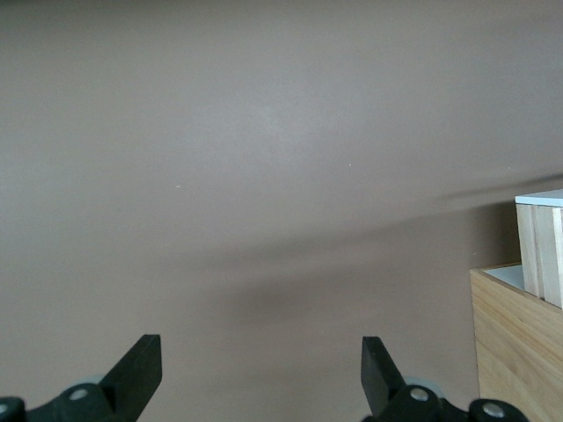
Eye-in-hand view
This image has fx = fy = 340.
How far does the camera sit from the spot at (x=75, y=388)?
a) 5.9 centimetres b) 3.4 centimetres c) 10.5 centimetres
c) 10.5 centimetres
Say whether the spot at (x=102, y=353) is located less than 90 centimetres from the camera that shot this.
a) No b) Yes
b) Yes
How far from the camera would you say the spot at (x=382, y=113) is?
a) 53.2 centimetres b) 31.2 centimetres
a) 53.2 centimetres
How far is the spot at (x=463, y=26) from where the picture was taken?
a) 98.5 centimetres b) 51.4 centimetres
b) 51.4 centimetres
